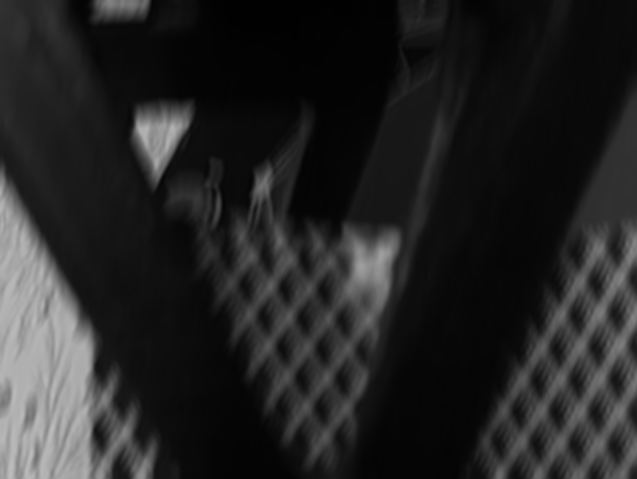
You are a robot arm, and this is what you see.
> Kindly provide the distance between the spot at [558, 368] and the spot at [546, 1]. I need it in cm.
roughly 3.2 centimetres
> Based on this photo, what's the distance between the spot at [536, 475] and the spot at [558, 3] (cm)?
roughly 4.0 centimetres
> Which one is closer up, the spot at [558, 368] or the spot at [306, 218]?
the spot at [558, 368]
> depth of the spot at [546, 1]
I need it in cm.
roughly 5.9 centimetres
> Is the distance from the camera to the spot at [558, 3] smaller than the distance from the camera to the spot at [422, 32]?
yes
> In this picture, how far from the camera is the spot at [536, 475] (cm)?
roughly 6.9 centimetres
